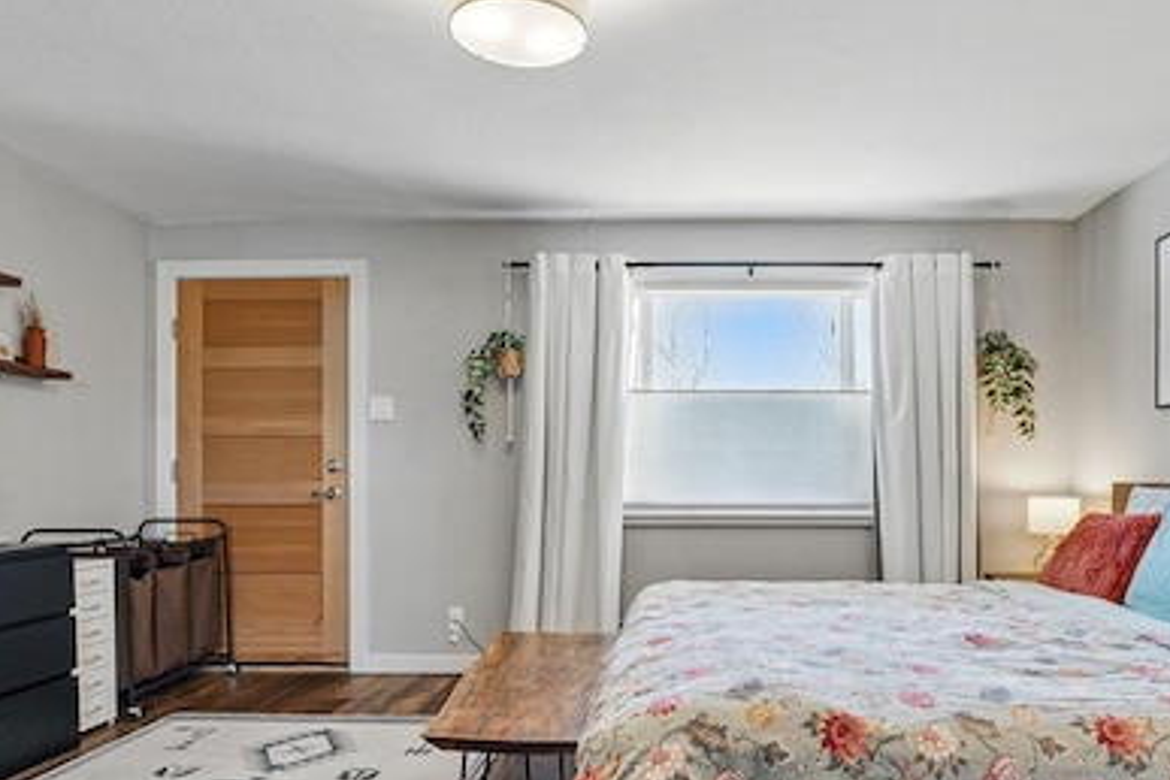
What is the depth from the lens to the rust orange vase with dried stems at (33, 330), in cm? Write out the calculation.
Opposite edges: (32, 292), (32, 367)
Physical span across the line of sight ~ 32.2 cm
Apparent span = 367 - 292 = 75 px
Focal length ~ 850 px
Depth = focal length * physical span / apparent span = 850 * 32.2 / 75 = 364.9 cm
